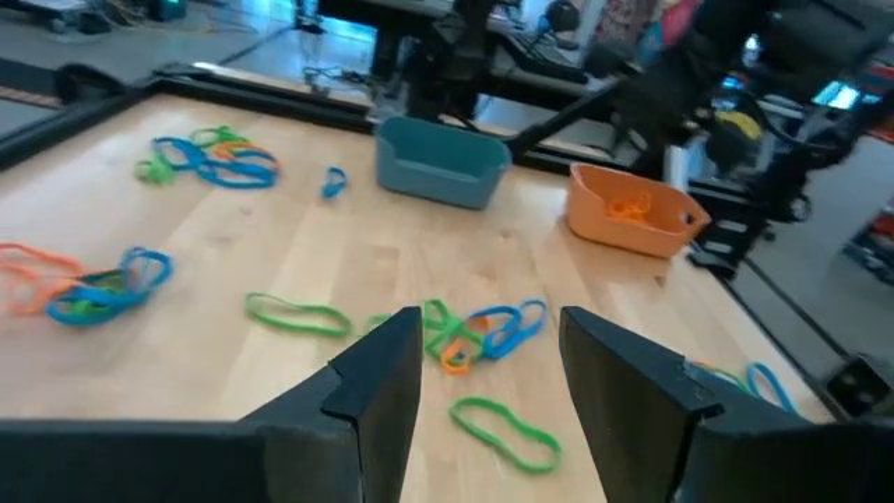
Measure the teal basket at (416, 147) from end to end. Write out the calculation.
Real size ≈ 13.8 cm
Edge pixels: (378, 148), (500, 176)
Apparent size = √((500 − 378)² + (176 − 148)²) = 125 px
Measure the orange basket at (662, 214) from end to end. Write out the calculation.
Real size ≈ 15.5 cm
Edge pixels: (568, 196), (701, 229)
Apparent size = √((701 − 568)² + (229 − 196)²) = 137 px
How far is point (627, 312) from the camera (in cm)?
42.9
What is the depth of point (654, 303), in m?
0.452
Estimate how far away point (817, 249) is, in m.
3.074
